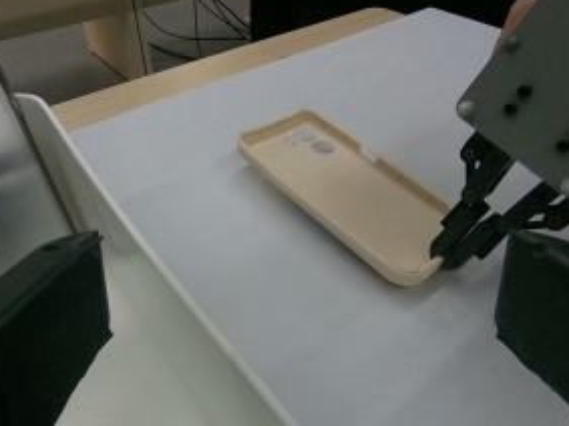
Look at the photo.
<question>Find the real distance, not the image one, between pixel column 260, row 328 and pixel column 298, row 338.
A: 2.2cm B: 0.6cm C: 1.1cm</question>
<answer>A</answer>
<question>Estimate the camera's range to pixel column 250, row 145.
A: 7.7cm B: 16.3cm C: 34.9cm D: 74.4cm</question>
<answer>C</answer>
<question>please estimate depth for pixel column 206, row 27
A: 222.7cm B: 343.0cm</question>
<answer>A</answer>
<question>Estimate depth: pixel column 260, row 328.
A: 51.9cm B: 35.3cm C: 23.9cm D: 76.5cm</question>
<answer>C</answer>
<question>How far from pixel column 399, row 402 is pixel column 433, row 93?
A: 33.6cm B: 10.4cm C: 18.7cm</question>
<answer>A</answer>
